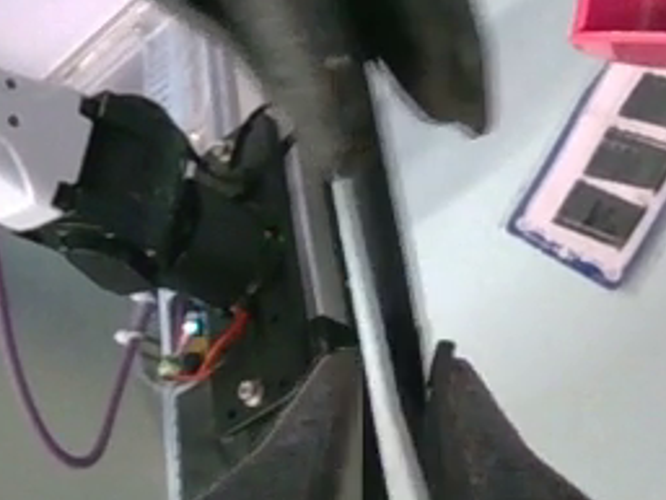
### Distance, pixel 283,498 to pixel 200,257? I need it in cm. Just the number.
51.3

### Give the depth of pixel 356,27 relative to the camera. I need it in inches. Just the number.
4.4

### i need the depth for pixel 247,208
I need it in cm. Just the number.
64.9

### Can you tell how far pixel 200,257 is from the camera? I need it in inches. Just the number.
23.7

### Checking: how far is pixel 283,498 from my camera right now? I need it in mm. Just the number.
94

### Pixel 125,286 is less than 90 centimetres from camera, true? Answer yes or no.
yes

